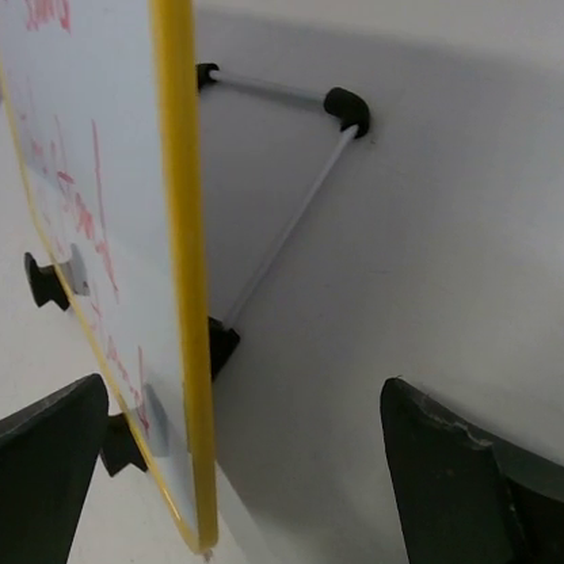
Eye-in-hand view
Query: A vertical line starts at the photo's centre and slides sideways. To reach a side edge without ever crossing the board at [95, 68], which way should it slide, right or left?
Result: right
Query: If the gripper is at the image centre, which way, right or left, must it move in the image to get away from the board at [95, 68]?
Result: right
